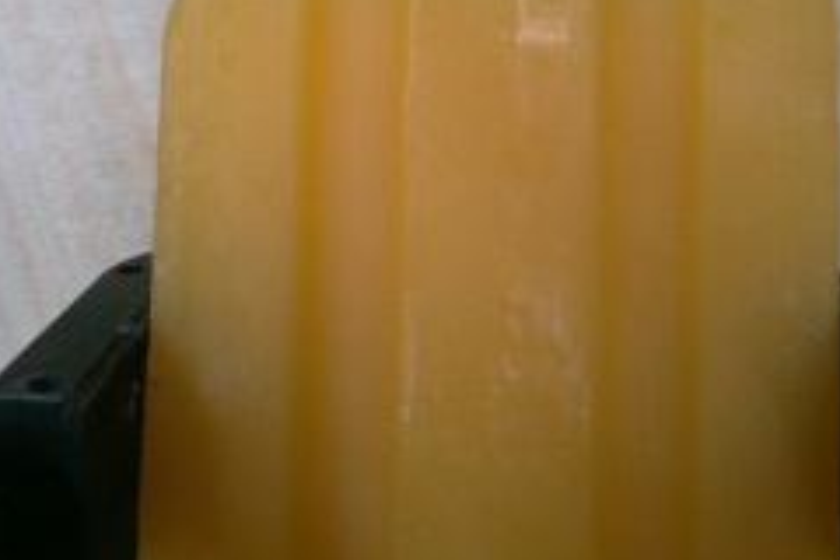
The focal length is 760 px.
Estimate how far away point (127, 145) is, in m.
0.111
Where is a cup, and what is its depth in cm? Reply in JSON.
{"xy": [491, 323], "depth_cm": 7.2}
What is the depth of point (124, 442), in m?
0.073
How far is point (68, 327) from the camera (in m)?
0.076
